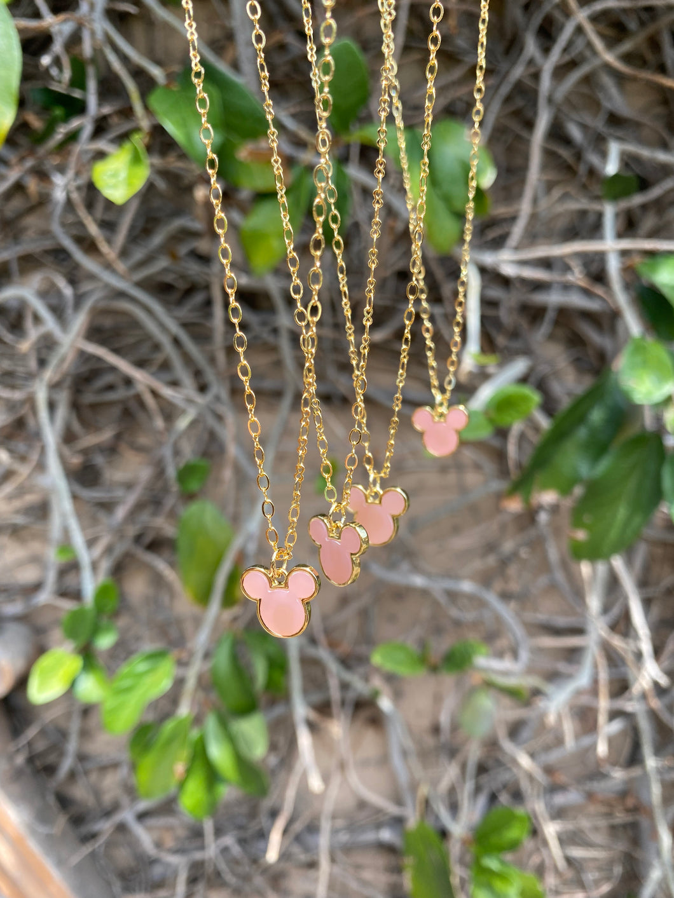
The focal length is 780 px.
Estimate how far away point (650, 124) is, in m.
0.251
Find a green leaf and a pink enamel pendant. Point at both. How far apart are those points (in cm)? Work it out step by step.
Green leaf: at (575, 439), depth ≈ 21.7 cm
Pink enamel pendant: at (282, 598), depth ≈ 13.3 cm
Gap across the image ≈ 8.1 cm
Depth gap = 21.7 − 13.3 = 8.4 cm
Straight-line distance = √(gap across the image² + depth gap²) = √(8.1² + 8.4²) = 11.7 cm
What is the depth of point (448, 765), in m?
0.277
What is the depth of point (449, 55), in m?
0.253
